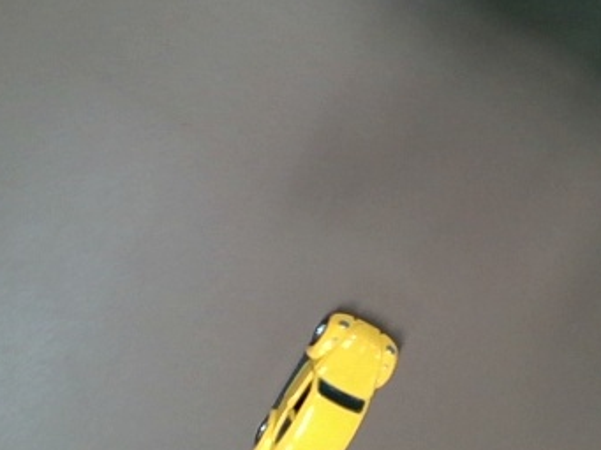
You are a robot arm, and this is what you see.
Operator: Find the depth of pixel (467, 311). Answer in inches. Tell me briefly.
Robot: Approximately 15.7 inches.
Operator: Checking: how far is pixel (356, 313) from my camera right now? Answer in inches. Tell me briefly.
Robot: Roughly 15.6 inches from the viewpoint.
Operator: dist pixel (261, 219) to pixel (356, 313)? Answer in inches. Tell me briefly.
Robot: approx 3.1 inches
Operator: Report the depth value at pixel (332, 346). Answer in inches. Tell me briefly.
Robot: Estimated at 14.8 inches.
Operator: Find the distance between pixel (2, 140) and the camera. Answer in inches. Tell me briefly.
Robot: The depth is 14.5 inches.
Operator: What's the length of the vector from pixel (281, 246) to pixel (467, 311)? Answer in inches. Tell me briefly.
Robot: Looks like 4.6 inches.
Operator: is the camera less than 9 inches away from pixel (281, 246)
Robot: No.
